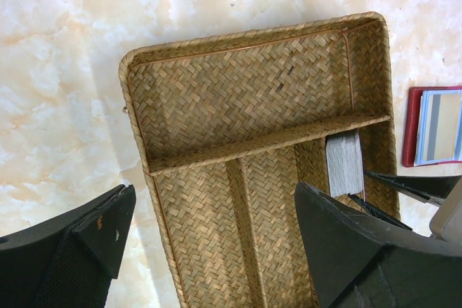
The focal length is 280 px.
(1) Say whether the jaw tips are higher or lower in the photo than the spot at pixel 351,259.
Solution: Higher.
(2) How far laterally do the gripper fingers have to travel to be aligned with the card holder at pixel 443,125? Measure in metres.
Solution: Right: 0.30 m.
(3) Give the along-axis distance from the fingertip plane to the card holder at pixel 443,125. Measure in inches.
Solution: 7 in.
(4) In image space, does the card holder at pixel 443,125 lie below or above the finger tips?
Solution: Above.
